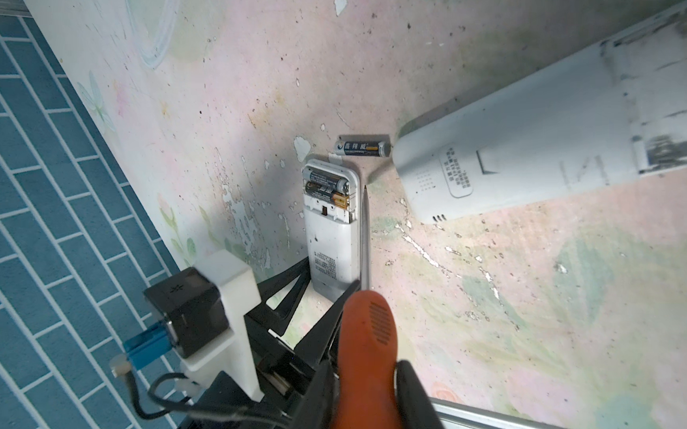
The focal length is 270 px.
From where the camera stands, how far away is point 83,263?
53.2cm

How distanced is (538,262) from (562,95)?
0.088m

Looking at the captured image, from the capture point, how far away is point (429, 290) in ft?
0.665

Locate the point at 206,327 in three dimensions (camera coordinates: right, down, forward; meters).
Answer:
(-0.071, 0.056, 0.144)

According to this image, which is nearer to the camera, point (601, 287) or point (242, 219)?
point (601, 287)

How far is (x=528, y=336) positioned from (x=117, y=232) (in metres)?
0.709

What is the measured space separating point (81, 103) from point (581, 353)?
2.804 ft

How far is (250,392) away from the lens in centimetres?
17.5

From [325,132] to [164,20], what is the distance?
0.710 ft

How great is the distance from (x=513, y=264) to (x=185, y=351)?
188 millimetres

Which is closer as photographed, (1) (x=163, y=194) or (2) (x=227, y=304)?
(2) (x=227, y=304)

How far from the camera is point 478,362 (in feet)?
0.655

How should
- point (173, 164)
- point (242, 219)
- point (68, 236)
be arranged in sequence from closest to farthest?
1. point (242, 219)
2. point (173, 164)
3. point (68, 236)

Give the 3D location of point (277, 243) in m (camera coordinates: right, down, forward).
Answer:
(-0.073, 0.032, 0.310)

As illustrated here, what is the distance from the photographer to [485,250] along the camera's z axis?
6.47 inches

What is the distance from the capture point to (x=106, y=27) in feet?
1.194

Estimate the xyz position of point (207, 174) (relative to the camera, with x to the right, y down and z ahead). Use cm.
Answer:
(-16.9, -4.6, 35.0)

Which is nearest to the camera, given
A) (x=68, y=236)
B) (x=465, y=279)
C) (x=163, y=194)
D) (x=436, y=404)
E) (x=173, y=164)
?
(x=465, y=279)

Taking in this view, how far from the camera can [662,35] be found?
0.089m

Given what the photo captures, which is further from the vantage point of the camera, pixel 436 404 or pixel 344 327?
pixel 436 404

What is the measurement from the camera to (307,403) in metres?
0.073

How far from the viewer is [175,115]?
1.124 ft

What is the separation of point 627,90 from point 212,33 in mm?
288
